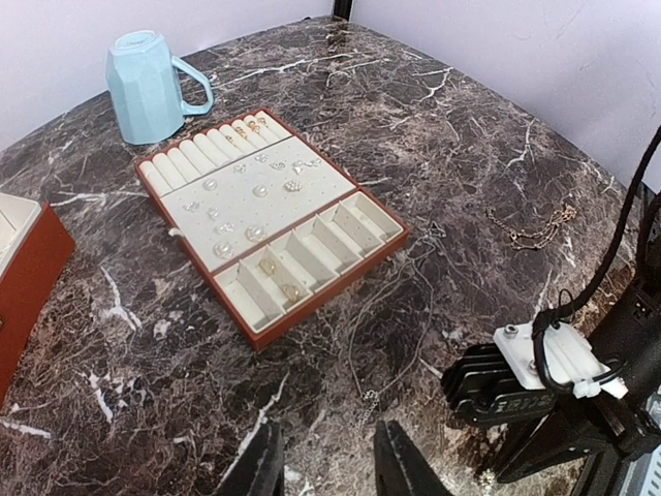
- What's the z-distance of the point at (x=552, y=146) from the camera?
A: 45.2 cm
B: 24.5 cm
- A
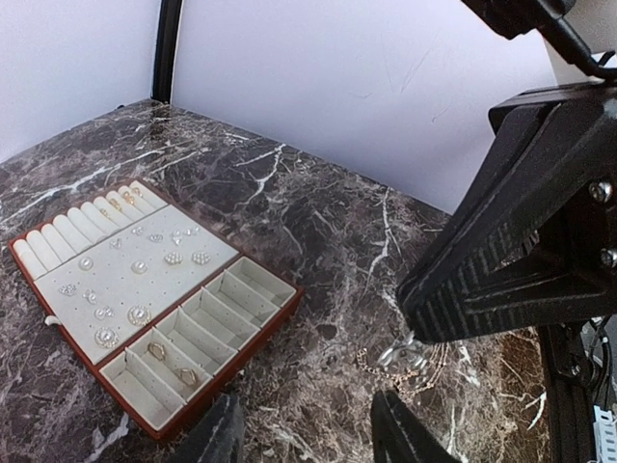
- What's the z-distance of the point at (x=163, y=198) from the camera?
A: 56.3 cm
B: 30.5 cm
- B
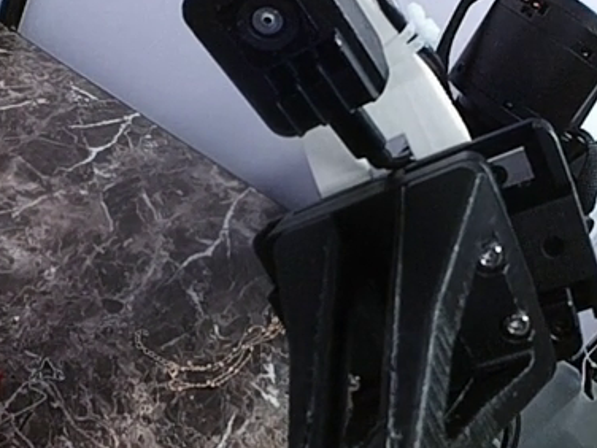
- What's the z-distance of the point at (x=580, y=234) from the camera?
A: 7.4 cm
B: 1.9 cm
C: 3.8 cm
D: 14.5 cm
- D
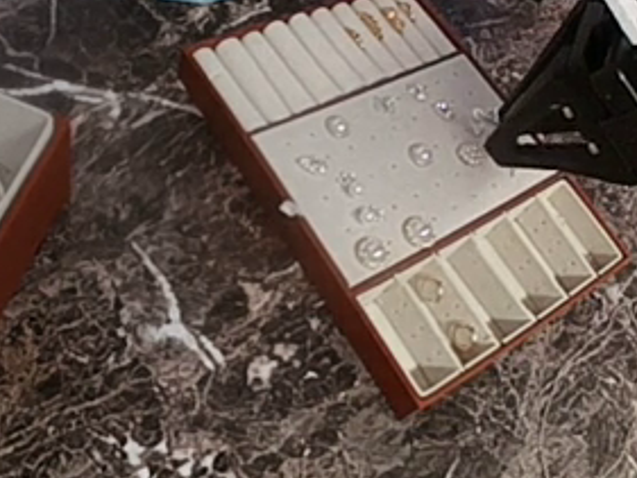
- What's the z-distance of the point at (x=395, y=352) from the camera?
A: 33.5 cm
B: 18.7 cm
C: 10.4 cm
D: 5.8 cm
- A
